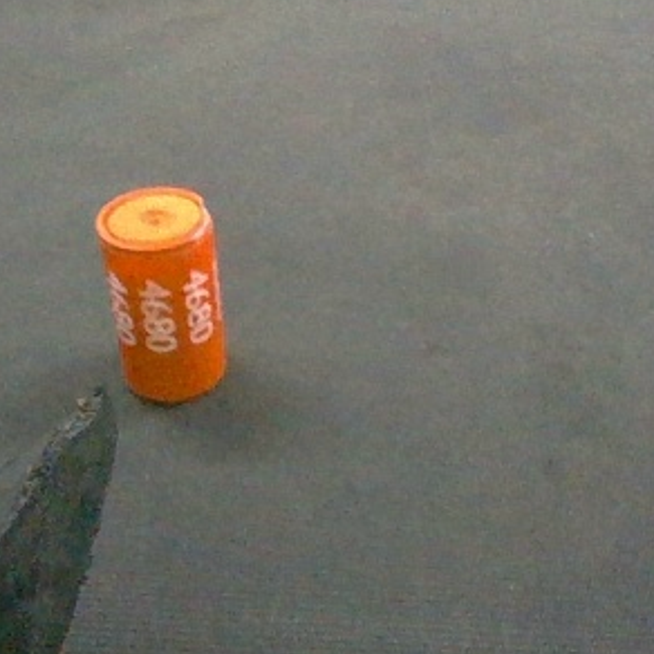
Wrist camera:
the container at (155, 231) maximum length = 9.1cm
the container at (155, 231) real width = 4.2cm
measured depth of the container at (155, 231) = 35.1cm
